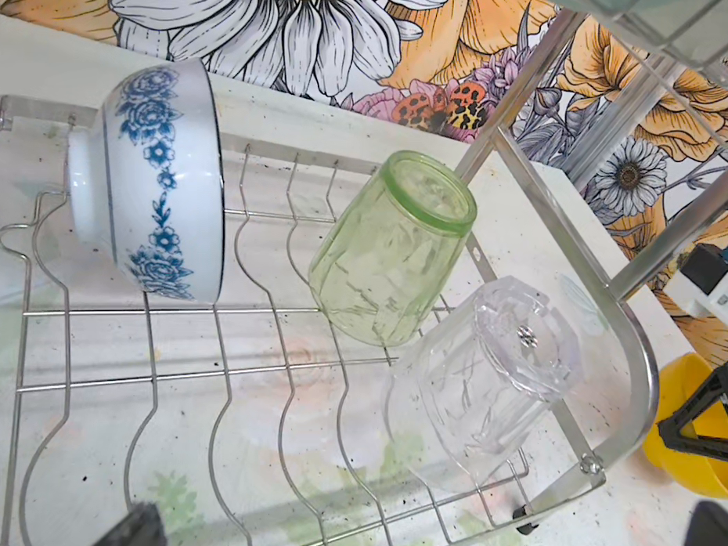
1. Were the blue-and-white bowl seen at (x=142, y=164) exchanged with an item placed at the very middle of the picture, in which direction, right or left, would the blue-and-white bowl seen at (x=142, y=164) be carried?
right
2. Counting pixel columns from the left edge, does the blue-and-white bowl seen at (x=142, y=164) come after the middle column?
no
